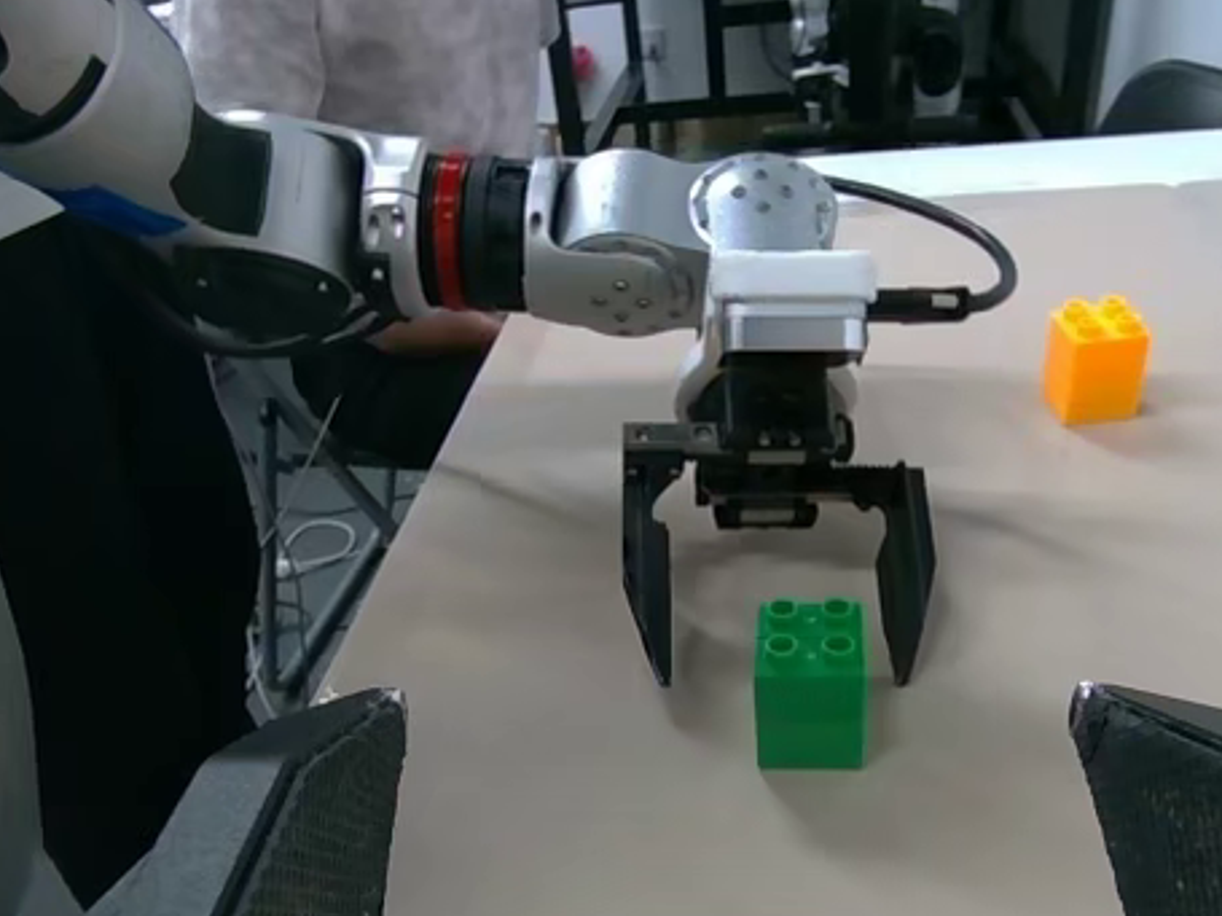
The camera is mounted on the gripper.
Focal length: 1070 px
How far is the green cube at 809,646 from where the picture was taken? 288 millimetres from the camera.
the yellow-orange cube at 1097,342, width My estimate is 37 millimetres.
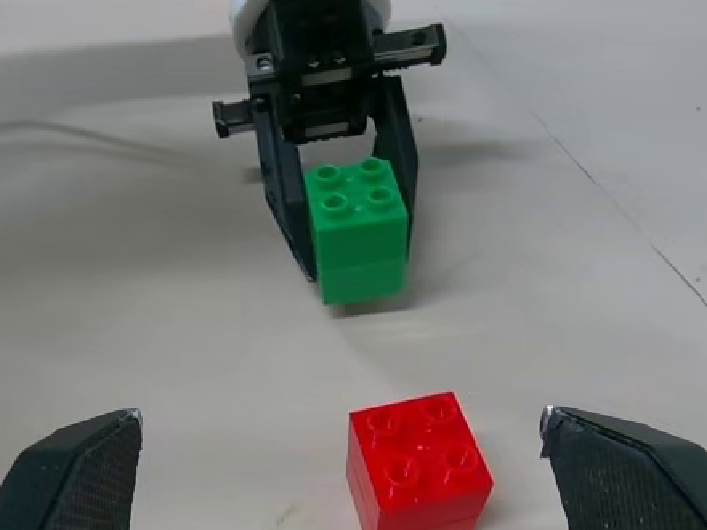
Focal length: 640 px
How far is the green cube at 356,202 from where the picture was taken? 209 millimetres from the camera.
